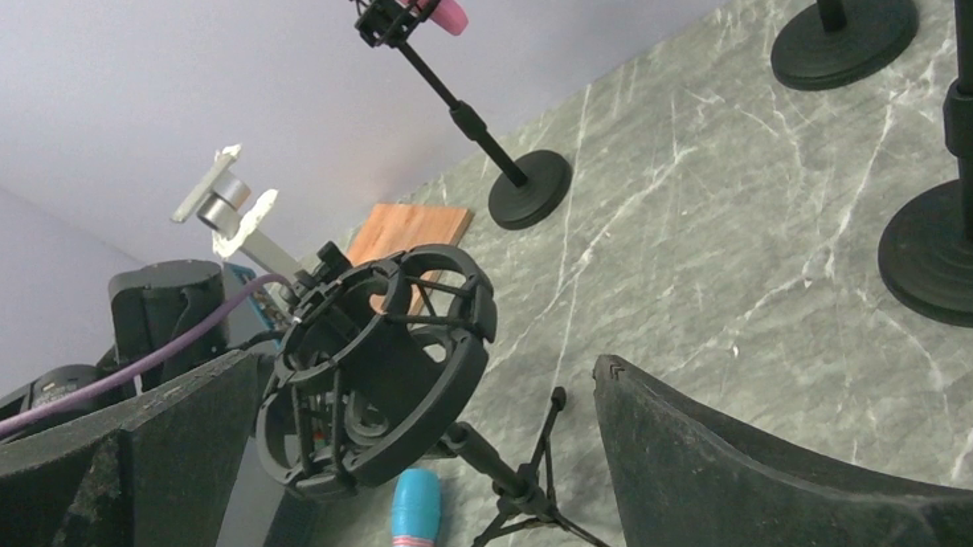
lens-to-tripod stand at x=530, y=499 distance (centimeters)	40.9
the blue microphone at x=416, y=506 forward offset from fingertips along the gripper's pointing direction (centimeters)	10.2
end effector lateral offset to the blue microphone at x=416, y=506 (centimeters; count right as positive)	-2.0
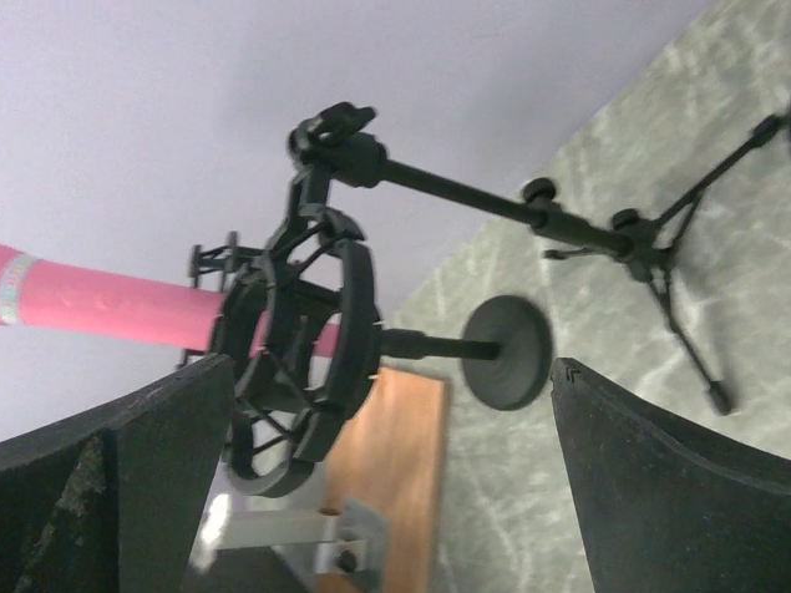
lens-to-round black knob at x=539, y=189 distance (centimeters)	31.6
end effector lateral offset to the round black knob at x=539, y=189 (centimeters; use signs: + is right)	8.0
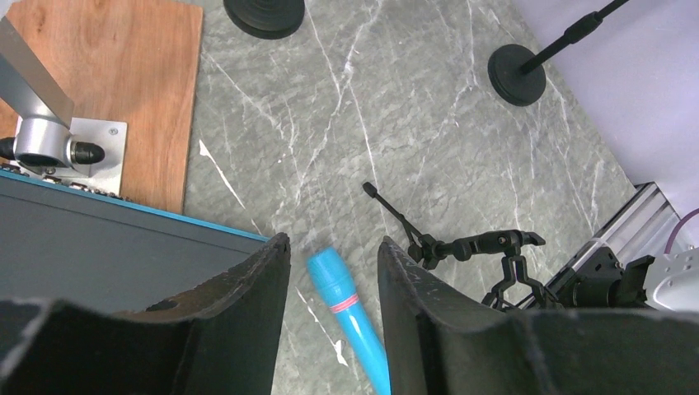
lens-to-tripod stand at x=501, y=242 distance (centimeters)	31.0
end effector lateral offset to the tripod stand at x=501, y=242 (centimeters; count right as positive)	13.9
